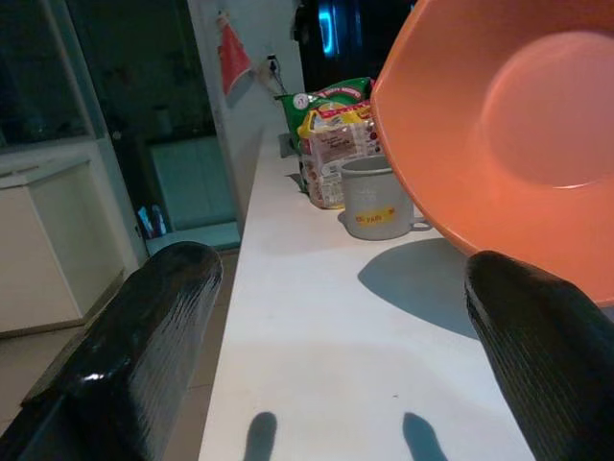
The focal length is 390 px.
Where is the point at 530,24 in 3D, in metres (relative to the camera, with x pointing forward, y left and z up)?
(0.227, -0.128, 0.120)

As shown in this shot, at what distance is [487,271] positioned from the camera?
91 mm

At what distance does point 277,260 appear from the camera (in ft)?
1.362

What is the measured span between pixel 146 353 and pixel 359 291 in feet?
0.910

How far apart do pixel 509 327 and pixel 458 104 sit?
0.199 meters

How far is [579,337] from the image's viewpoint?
0.062 metres

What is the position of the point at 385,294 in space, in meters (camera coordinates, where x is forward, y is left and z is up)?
(0.319, -0.061, -0.053)

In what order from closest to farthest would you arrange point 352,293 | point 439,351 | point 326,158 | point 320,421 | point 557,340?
point 557,340 → point 320,421 → point 439,351 → point 352,293 → point 326,158

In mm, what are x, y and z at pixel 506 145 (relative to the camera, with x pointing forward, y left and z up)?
(242, -122, 53)

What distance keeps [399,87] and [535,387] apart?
193mm

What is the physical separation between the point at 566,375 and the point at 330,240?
0.381 m

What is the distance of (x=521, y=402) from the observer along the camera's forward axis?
7.7 cm

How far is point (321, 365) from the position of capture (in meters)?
0.250

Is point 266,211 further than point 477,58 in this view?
Yes

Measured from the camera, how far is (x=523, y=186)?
238 millimetres

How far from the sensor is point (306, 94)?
597 millimetres

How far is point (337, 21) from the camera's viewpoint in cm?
61.8

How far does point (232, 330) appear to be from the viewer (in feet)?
0.998

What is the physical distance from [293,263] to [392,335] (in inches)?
6.24

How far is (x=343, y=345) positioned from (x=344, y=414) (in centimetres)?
6.0

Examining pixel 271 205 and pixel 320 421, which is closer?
pixel 320 421

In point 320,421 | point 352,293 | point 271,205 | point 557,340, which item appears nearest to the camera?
point 557,340

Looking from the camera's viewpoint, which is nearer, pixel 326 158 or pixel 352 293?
pixel 352 293
